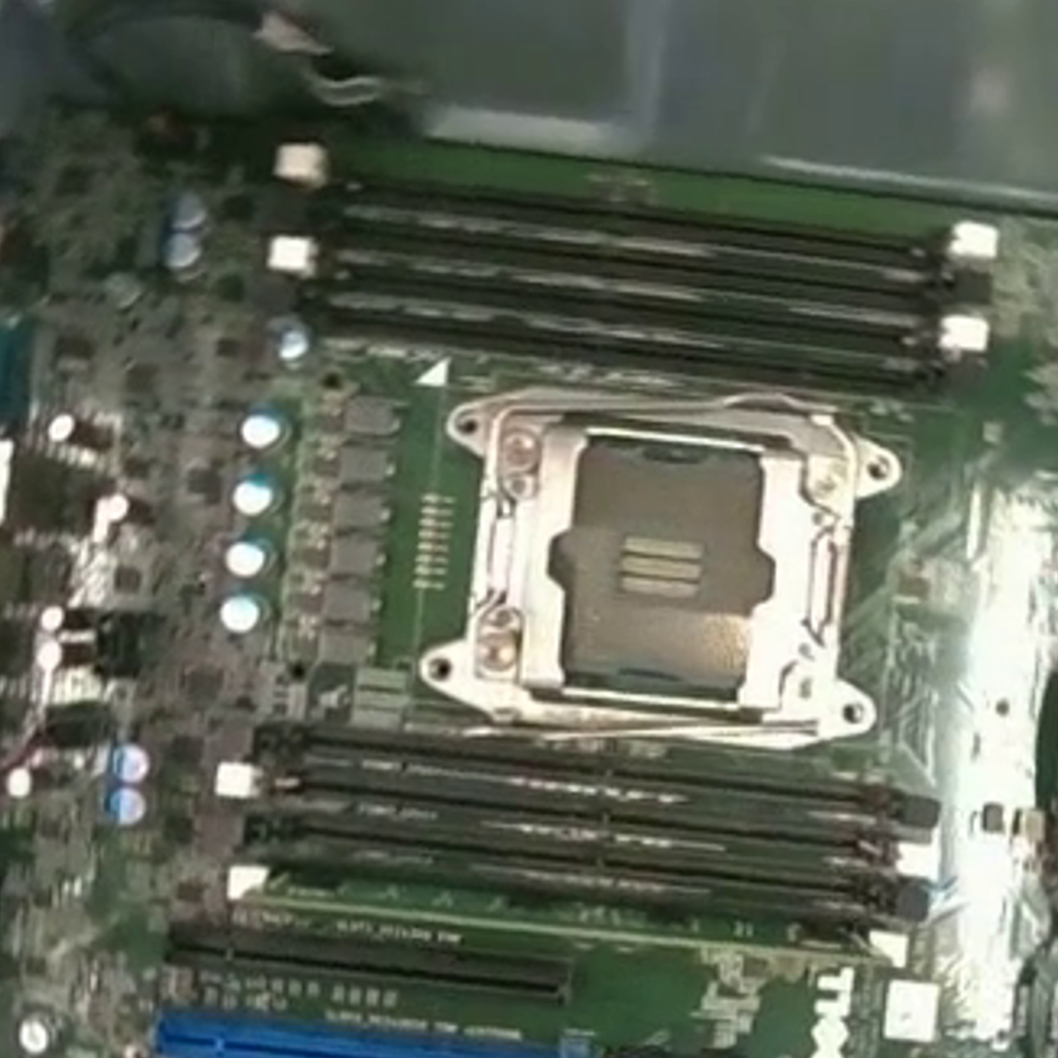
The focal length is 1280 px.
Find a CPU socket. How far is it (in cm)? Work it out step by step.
Position in the image: (660, 579)
Endpoints: (473, 544), (845, 580)
Apparent span = sqrt((845 - 473)^2 + (580 - 544)^2) = 374 px
True span ≈ 8.5 cm
Distance from the camera = focal length * true span / apparent span = 1280 * 8.5 / 374 = 29.1 cm
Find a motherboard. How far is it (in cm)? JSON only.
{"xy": [566, 569], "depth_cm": 29.1}
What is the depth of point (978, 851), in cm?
29.4
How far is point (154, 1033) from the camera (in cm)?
28.2
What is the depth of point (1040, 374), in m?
0.296
